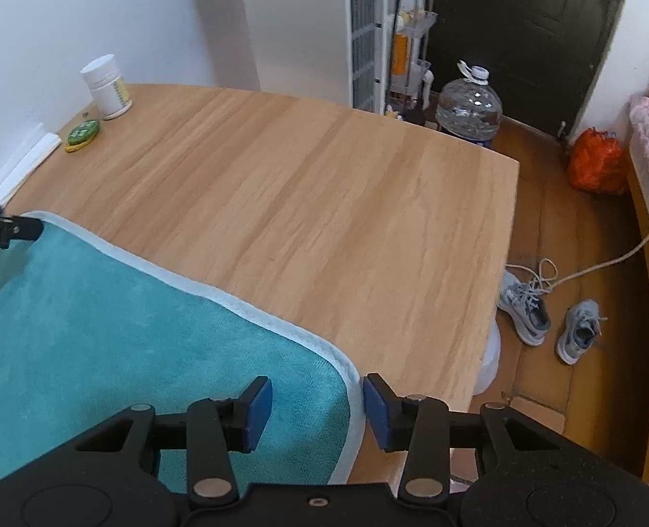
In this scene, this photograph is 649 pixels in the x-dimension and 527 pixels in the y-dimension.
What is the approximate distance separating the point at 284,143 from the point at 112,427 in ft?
0.870

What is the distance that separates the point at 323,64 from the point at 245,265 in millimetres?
404

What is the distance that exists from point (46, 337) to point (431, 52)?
6.393 feet

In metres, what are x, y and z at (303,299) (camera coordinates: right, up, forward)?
(-0.012, -0.021, 0.209)

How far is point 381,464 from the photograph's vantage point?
0.510 ft

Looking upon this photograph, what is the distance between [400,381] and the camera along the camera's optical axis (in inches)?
7.10

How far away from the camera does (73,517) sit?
0.117 feet

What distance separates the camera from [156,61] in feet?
1.547

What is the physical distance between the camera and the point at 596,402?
810mm

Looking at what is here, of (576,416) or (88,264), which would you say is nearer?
(88,264)

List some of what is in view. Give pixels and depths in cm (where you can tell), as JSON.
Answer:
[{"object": "wooden table", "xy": [323, 200], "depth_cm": 25.4}, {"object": "orange bag", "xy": [597, 162], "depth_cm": 126.9}, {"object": "large water jug", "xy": [468, 106]}]

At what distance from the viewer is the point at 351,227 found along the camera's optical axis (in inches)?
9.43

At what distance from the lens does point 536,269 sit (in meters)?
1.116

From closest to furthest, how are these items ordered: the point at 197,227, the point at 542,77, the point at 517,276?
the point at 197,227
the point at 517,276
the point at 542,77

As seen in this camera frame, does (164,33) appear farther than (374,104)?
No

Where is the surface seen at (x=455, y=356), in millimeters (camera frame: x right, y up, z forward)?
(74, -51, 188)

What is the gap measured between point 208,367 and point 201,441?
0.123 m

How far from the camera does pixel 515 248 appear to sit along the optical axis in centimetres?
116.4
